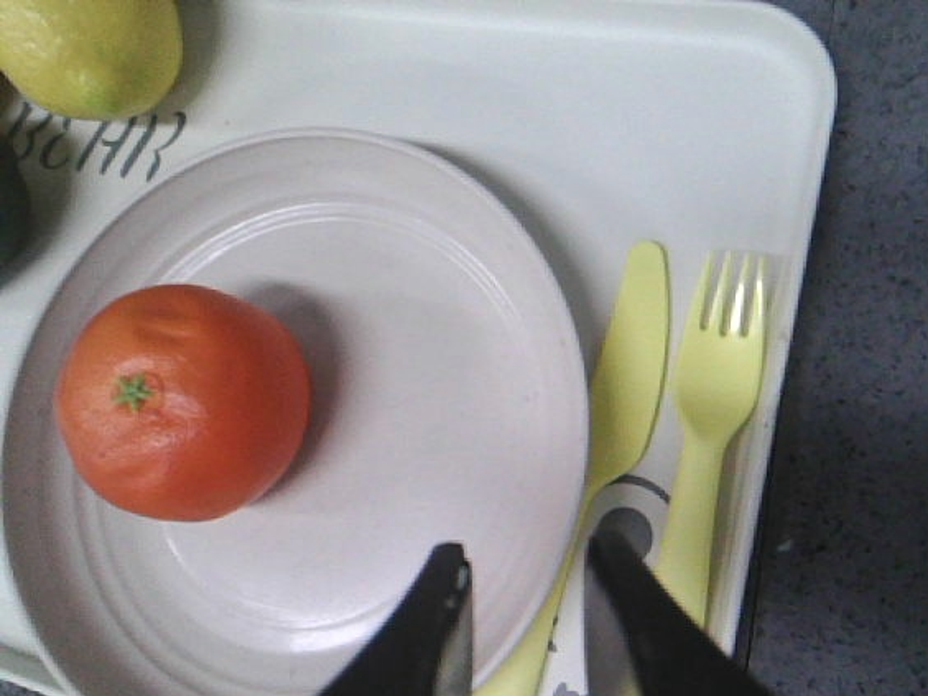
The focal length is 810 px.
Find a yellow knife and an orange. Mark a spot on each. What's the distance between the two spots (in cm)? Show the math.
Yellow knife: at (617, 413), depth ≈ 24.9 cm
Orange: at (181, 400), depth ≈ 22.0 cm
Offset in the image plane ≈ 12.2 cm
Depth offset = 24.9 − 22.0 = 2.9 cm
Total distance = √(offset in the image plane² + depth offset²) = √(12.2² + 2.9²) = 12.5 cm
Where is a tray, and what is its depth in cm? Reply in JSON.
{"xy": [693, 101], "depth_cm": 26.6}
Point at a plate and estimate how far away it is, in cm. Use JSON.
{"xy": [410, 445], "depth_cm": 26.5}
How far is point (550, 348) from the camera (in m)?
0.258
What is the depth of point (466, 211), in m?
0.275
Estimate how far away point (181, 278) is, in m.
0.296
